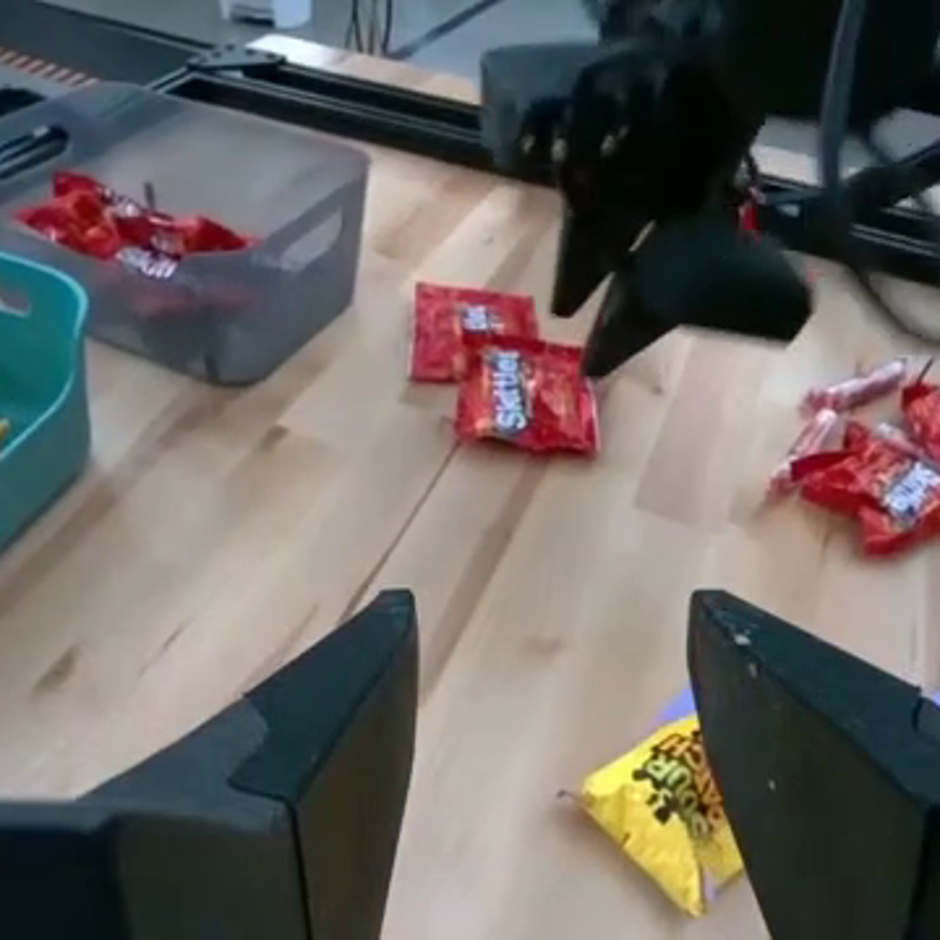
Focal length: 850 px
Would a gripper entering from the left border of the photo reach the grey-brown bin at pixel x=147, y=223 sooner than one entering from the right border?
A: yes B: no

A: yes

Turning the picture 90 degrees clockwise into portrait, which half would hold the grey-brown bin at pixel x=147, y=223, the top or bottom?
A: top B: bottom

A: top

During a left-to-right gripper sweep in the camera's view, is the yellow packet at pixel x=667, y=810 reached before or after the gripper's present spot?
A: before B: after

B: after

